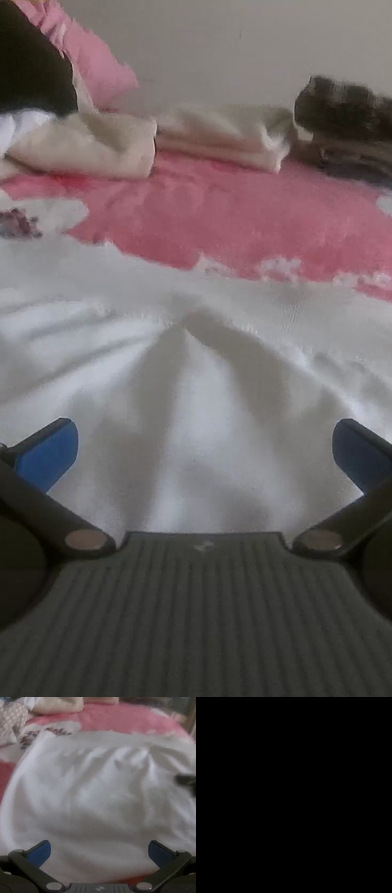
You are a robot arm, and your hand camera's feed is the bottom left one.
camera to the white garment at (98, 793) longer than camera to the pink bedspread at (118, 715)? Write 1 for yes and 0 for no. 0
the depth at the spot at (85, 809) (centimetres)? Approximately 18.7 centimetres.
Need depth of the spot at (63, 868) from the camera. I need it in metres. Somewhere near 0.145 metres.
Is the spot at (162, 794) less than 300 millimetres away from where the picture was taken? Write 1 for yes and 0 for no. 1
